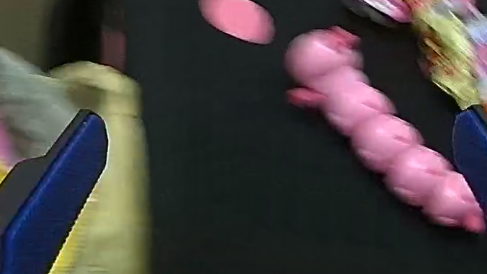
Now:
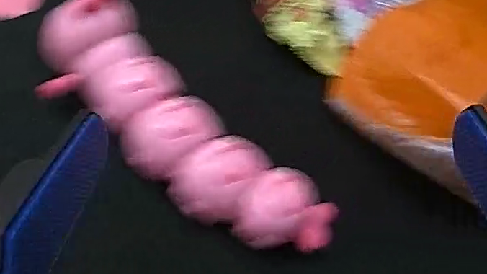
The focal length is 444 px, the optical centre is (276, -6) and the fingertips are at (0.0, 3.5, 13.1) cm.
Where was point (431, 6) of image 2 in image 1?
out of view
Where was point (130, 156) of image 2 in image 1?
[358, 153]
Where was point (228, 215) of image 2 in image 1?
[423, 200]
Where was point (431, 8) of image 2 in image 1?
out of view
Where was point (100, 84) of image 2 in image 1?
[338, 98]
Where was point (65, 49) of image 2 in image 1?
[310, 69]
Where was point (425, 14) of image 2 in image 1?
out of view
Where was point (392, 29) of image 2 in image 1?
out of view
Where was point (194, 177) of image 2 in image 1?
[404, 171]
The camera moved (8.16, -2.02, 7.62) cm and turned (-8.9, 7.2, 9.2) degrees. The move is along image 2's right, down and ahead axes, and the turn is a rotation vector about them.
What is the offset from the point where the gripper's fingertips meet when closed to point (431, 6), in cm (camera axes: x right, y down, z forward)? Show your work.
Match in image 1: out of view, so can't triangulate
Estimated depth ≈ 26.8 cm
Right of the camera ≈ 9.8 cm
Down from the camera ≈ 0.7 cm
From the fingertips = (right, down, depth) - fingertips = (9.8, 0.7, 26.8) - (0.0, 3.5, 13.1) = (9.8, -2.8, 13.7) cm
Would the fingertips close on that exact spot? no
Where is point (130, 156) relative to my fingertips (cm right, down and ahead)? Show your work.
Match in image 1: (358, 153)
Lens distortion: too large to triangulate
Estimated depth ≈ 16.7 cm
Right of the camera ≈ -6.0 cm
Down from the camera ≈ 6.7 cm
From the fingertips = (right, down, depth) - fingertips = (-6.0, 6.7, 16.7) - (0.0, 3.5, 13.1) = (-6.0, 3.2, 3.6) cm
Would the fingertips close on that exact spot? no
